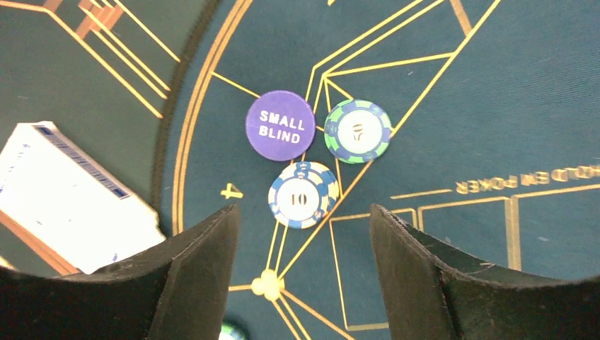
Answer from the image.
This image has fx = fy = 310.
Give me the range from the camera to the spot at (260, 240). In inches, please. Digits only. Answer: 9.0
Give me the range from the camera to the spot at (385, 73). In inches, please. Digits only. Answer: 7.9
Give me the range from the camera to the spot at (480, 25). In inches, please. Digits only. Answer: 7.5
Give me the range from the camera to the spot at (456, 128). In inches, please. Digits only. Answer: 8.0
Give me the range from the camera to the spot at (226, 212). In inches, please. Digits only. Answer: 5.1
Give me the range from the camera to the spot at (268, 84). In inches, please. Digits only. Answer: 8.2
